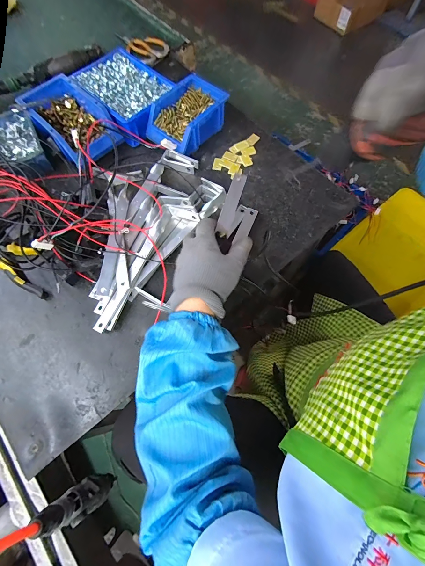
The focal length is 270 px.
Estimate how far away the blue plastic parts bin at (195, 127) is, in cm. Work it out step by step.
Edge pixels: (155, 143), (219, 88)
Actual size: about 17.7 cm
Size in the image = sqrt((219 - 155)^2 + (143 - 88)^2) = 84 px
Depth = focal length * actual size / size in the image = 270 * 17.7 / 84 = 56.9 cm
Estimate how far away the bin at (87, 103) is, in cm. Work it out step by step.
Edge pixels: (38, 86), (106, 153)
Actual size: about 19.9 cm
Size in the image = sqrt((106 - 38)^2 + (153 - 86)^2) = 95 px
Depth = focal length * actual size / size in the image = 270 * 19.9 / 95 = 56.6 cm
